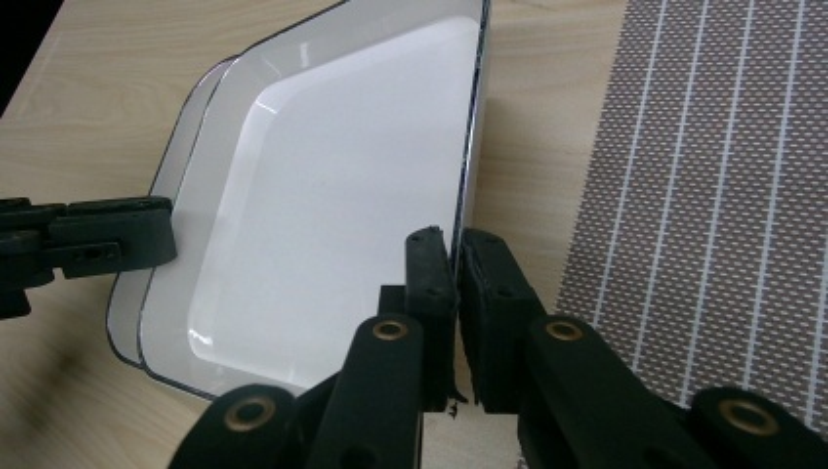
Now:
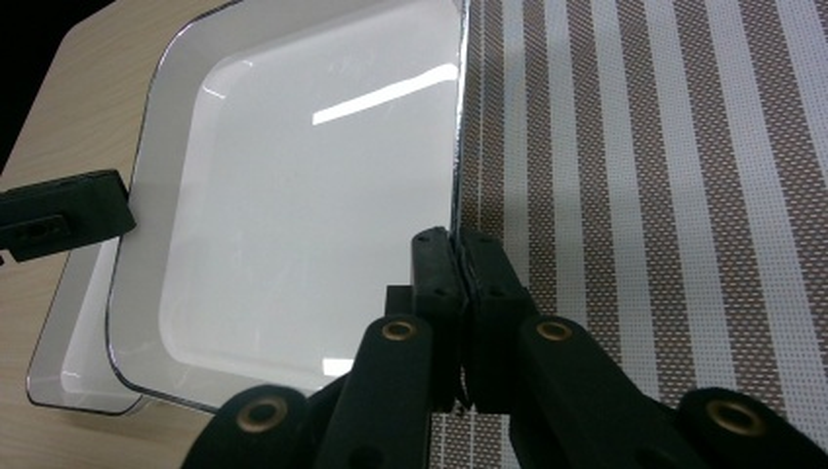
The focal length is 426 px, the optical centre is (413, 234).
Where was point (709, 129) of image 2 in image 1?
out of view
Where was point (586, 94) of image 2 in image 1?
out of view
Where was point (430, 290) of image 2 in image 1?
on the gripper
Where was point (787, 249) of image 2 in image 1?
out of view
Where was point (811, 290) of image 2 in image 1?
out of view
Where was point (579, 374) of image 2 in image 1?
on the gripper
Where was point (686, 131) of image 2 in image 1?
out of view
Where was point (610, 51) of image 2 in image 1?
out of view
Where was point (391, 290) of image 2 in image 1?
on the gripper
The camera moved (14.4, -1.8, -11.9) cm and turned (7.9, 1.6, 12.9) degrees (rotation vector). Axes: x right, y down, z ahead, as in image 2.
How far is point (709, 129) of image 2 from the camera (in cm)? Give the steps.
Match in image 1: out of view, so can't triangulate
Depth by eye ≈ 17.0 cm
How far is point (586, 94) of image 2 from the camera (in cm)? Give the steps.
Match in image 1: out of view, so can't triangulate
Depth by eye ≈ 20.0 cm
